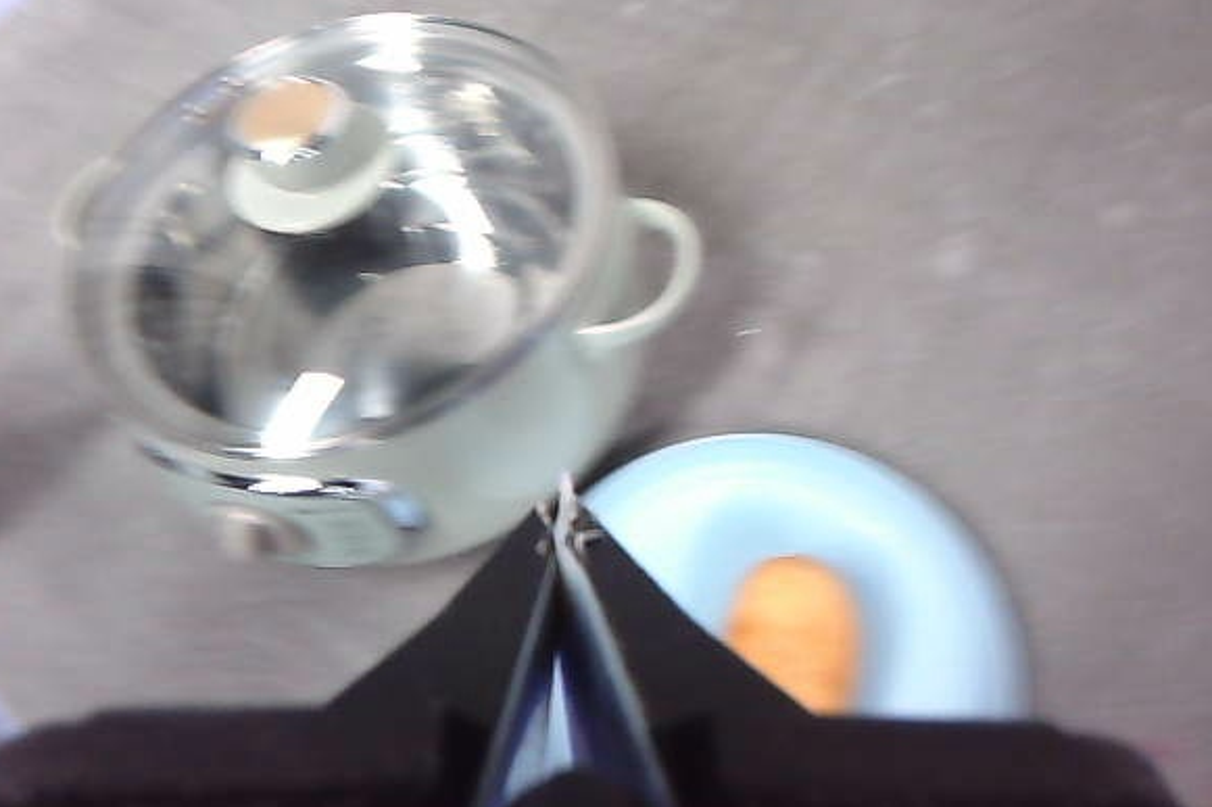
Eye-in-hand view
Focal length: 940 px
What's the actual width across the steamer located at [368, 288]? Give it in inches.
approximately 9.1 in

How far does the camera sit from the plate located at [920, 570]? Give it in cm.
approximately 40.7 cm

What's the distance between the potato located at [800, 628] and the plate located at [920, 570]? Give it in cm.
approximately 8.3 cm

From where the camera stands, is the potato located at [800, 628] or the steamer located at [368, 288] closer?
the potato

